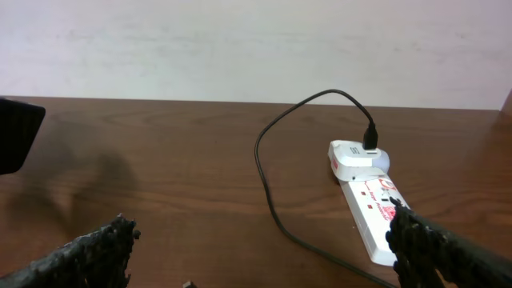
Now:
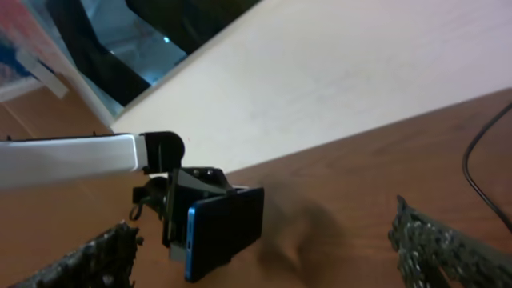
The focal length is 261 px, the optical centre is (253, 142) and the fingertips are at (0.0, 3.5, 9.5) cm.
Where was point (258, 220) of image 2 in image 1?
[24, 147]
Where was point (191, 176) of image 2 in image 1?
out of view
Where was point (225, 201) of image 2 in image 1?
out of view
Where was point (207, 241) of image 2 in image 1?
out of view
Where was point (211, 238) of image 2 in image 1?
out of view
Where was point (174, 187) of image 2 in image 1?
out of view
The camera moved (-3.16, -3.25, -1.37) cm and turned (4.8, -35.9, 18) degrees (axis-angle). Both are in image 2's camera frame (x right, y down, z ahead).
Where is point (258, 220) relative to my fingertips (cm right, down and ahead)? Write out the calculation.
Same point in image 1: (24, 147)
Lens distortion: small, but there's too little parallax to triangulate reliably
Estimated depth ≈ 32.8 cm
Right of the camera = (x - centre x) × depth / focal length = (258 - 253) × 32.8 / 261 = 0.6 cm
Down from the camera = (y - centre y) × depth / focal length = (220 - 142) × 32.8 / 261 = 9.8 cm
Offset = (right, down, depth) - fingertips = (0.6, 9.8, 32.8) - (0.0, 3.5, 9.5) = (0.6, 6.3, 23.3) cm
If I closed now, would that point be between the fingertips? no
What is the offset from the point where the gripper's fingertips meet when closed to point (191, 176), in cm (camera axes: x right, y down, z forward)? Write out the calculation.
Same point in image 1: out of view, so can't triangulate
Estimated depth ≈ 31.8 cm
Right of the camera = (x - centre x) × depth / focal length = (191 - 253) × 31.8 / 261 = -7.6 cm
Down from the camera = (y - centre y) × depth / focal length = (176 - 142) × 31.8 / 261 = 4.1 cm
Offset = (right, down, depth) - fingertips = (-7.6, 4.1, 31.8) - (0.0, 3.5, 9.5) = (-7.6, 0.6, 22.3) cm
If I closed now, would that point be between the fingertips? no
